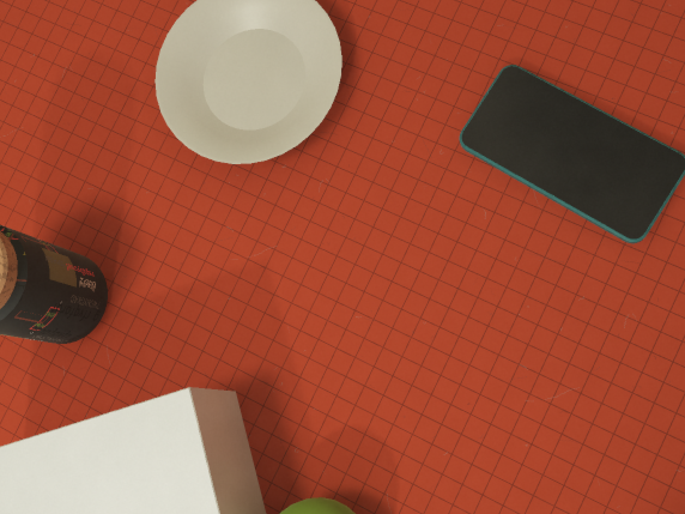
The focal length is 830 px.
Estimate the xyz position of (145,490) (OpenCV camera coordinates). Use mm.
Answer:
(-132, 156, 553)

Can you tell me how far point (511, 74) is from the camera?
64.3 cm

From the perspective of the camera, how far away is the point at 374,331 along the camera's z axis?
25.04 inches

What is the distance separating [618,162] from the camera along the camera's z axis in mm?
613

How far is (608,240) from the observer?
61.2 cm

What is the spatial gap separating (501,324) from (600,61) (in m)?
0.218

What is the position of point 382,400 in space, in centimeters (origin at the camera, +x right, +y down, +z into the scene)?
(3.1, 10.9, 62.5)

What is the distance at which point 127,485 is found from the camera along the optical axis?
0.556 m

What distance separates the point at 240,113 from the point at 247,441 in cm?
26.6

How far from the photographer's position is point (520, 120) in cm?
63.5

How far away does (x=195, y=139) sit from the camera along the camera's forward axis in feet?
2.225

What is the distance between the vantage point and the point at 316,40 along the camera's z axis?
2.225ft
